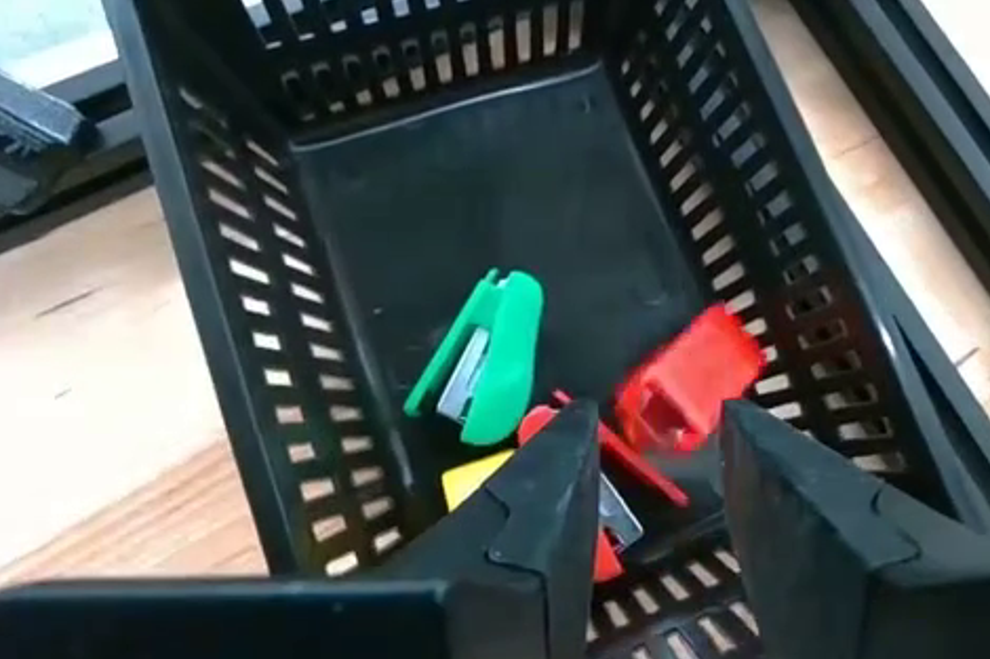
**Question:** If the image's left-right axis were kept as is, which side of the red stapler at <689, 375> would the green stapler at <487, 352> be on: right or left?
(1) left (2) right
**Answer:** 1

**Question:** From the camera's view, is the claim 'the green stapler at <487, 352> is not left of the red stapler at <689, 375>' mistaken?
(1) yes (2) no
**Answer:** 1

